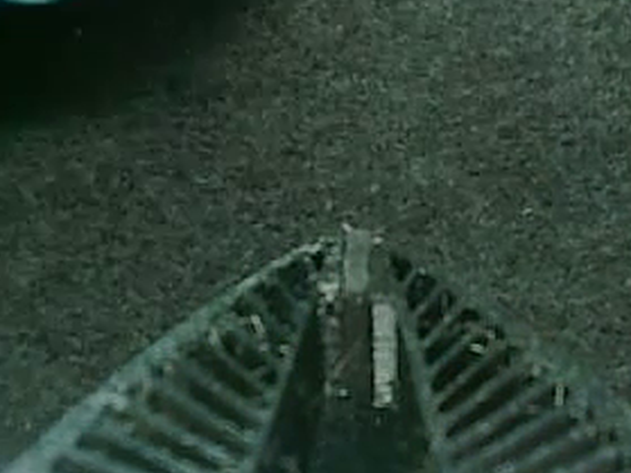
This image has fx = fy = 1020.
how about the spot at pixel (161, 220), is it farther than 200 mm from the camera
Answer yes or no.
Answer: no
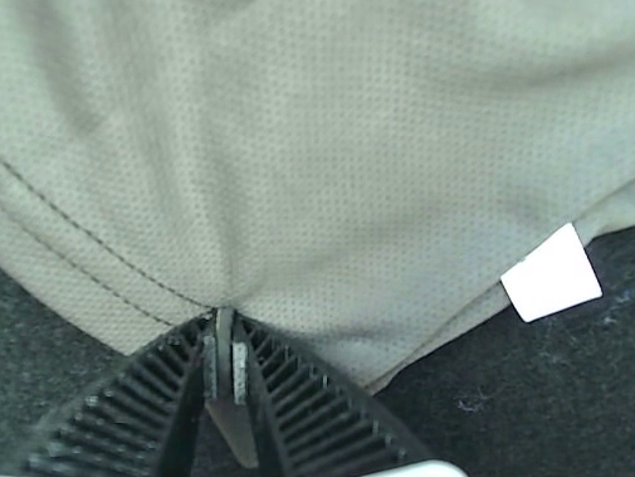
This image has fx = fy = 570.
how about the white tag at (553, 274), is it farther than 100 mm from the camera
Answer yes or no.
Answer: yes
